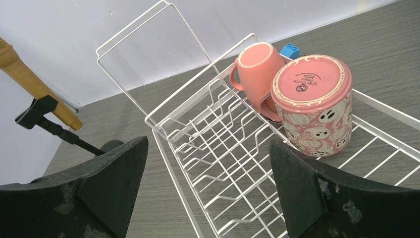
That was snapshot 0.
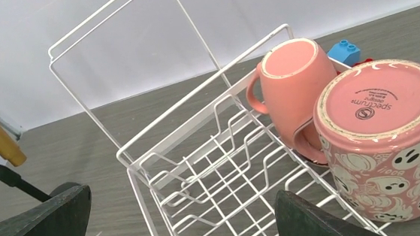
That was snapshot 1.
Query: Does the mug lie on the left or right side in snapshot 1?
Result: right
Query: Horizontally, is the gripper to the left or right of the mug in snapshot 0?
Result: left
